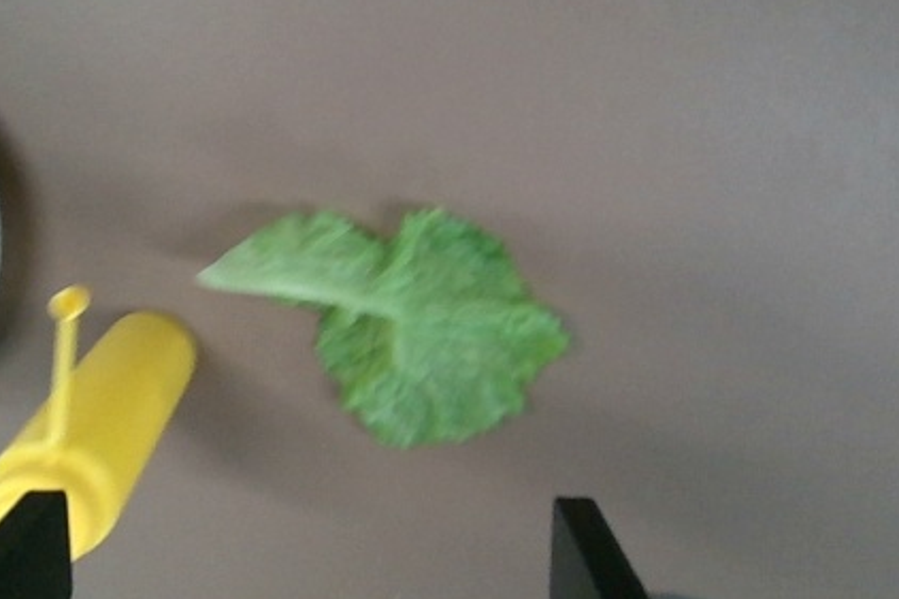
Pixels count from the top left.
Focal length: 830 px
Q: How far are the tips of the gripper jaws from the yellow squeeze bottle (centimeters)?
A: about 16.2 cm
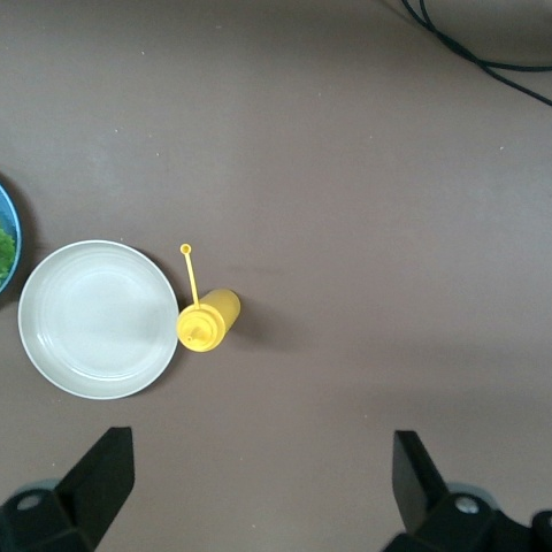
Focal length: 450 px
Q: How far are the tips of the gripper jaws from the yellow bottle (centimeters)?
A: about 27.0 cm
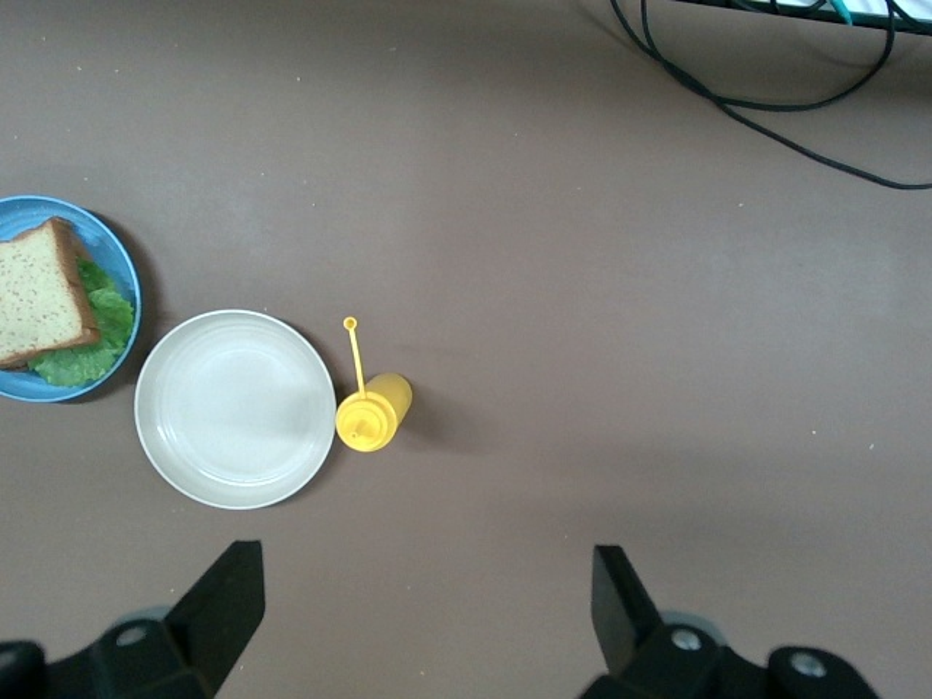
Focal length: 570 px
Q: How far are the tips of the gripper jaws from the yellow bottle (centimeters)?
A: about 27.3 cm
